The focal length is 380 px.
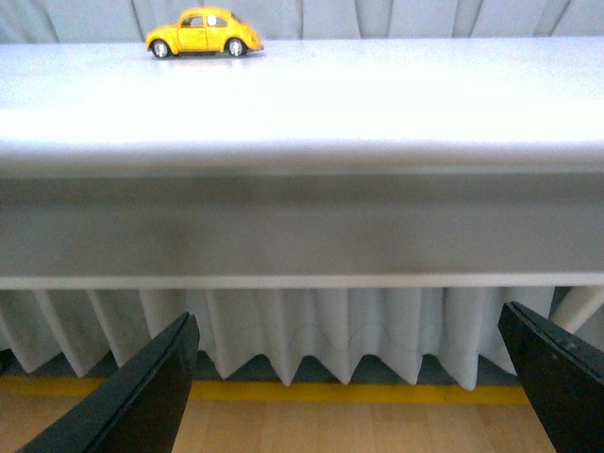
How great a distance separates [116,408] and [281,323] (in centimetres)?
79.2

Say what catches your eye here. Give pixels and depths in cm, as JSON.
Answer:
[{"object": "yellow beetle toy", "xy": [204, 33], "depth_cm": 42.6}]

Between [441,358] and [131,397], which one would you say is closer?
[131,397]

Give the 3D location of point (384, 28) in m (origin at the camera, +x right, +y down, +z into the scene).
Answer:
(0.130, -0.320, 0.589)

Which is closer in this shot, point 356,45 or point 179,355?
point 179,355

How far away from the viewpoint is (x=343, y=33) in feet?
1.877

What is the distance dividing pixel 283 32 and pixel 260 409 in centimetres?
73.8

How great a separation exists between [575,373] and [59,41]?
0.732 meters

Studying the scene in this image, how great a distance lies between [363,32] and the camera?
590mm

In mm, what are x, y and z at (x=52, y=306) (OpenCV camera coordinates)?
(-563, 170, 838)

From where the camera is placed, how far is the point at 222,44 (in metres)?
0.430

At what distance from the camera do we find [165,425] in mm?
80

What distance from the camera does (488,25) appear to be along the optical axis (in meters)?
0.567

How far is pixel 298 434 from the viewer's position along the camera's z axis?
0.782m

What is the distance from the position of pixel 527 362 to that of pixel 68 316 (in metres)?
0.949

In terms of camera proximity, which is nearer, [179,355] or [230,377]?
[179,355]

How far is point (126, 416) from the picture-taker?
2.62 inches

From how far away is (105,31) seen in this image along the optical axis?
22.12 inches
